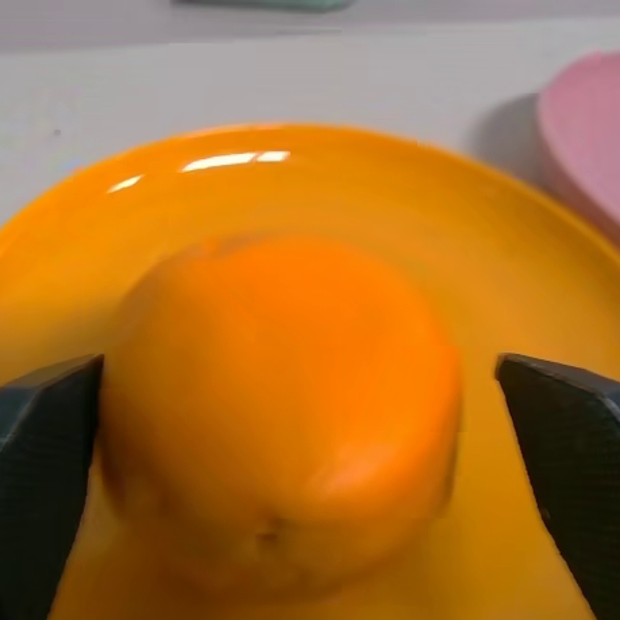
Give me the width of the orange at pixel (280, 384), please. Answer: 0.059 m
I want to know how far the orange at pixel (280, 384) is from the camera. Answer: 0.076 m
